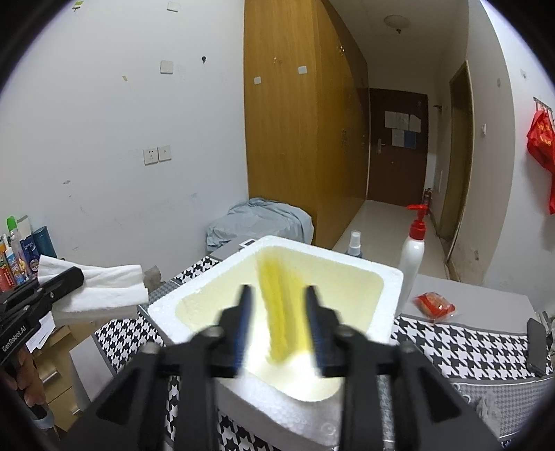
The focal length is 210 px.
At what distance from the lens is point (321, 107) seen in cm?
119.6

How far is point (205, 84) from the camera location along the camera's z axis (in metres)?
1.04

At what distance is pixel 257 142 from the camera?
1474 millimetres

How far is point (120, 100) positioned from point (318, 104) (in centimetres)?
115.5

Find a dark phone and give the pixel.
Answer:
(537, 343)

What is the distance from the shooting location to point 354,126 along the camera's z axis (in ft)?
6.83

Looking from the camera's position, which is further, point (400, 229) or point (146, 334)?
point (400, 229)

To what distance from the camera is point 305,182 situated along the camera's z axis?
55.70 inches

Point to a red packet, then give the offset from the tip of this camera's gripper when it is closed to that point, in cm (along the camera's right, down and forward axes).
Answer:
(434, 305), offset (29.2, 9.4, 17.4)

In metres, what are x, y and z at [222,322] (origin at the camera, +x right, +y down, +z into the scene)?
(-0.025, 0.040, 0.090)

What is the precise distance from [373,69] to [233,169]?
10.649ft

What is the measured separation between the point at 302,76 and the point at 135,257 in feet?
4.88

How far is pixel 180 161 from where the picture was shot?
1084mm

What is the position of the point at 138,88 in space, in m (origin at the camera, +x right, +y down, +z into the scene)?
(-0.708, -0.752, 0.703)

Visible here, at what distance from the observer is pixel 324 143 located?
1.37 m

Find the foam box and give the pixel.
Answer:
[271,409]

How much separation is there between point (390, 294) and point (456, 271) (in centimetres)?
192.8

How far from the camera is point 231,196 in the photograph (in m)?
1.54

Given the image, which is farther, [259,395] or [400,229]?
[400,229]

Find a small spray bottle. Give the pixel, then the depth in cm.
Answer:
(355, 243), 35.5 cm
